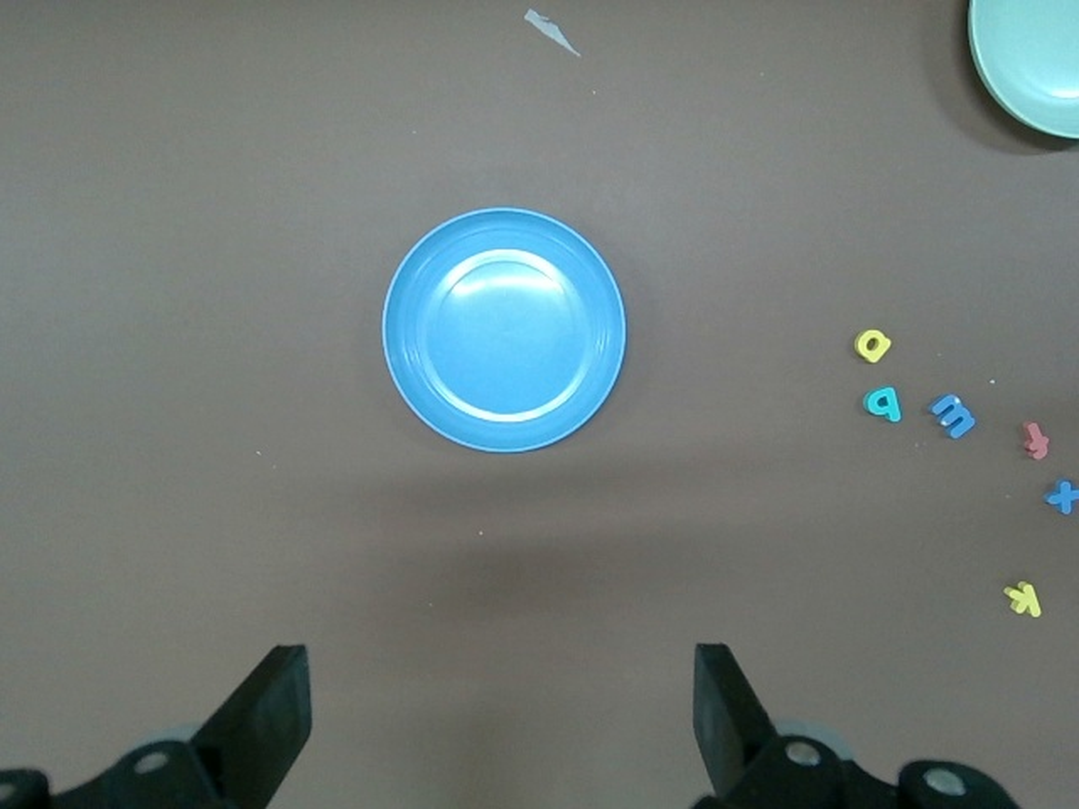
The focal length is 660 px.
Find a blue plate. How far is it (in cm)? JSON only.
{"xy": [503, 316], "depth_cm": 54.8}
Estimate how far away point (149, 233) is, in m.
0.55
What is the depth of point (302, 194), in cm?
54.1
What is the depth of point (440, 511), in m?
0.58
